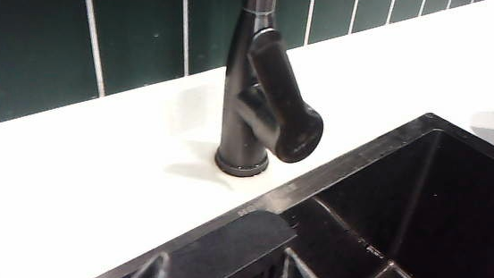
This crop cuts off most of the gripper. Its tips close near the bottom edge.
Query: Determine if the end effector, advanced 40 cm along its pointing direction, would still be short of the faucet at [267, 115]. Format: JSON
Result: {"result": false}
